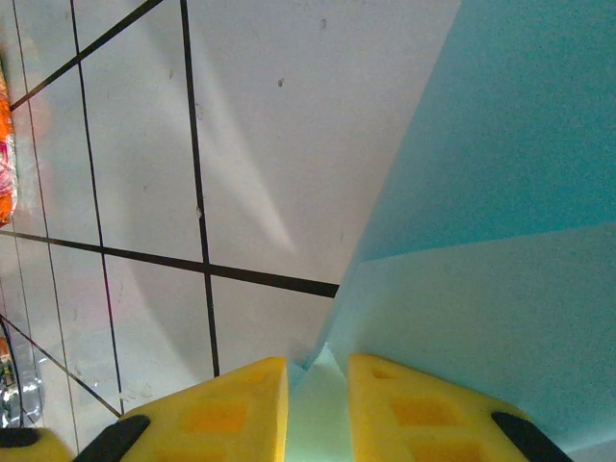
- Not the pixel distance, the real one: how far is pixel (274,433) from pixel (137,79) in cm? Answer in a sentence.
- As the crow flies, pixel (274,433) to pixel (137,79) is 14.8 centimetres.
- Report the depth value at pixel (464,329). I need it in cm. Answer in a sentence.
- The depth of pixel (464,329) is 7.9 centimetres.
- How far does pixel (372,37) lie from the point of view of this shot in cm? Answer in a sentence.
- The picture puts pixel (372,37) at a depth of 8.5 centimetres.
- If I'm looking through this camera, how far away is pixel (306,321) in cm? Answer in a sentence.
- The estimated depth of pixel (306,321) from the camera is 11.0 centimetres.
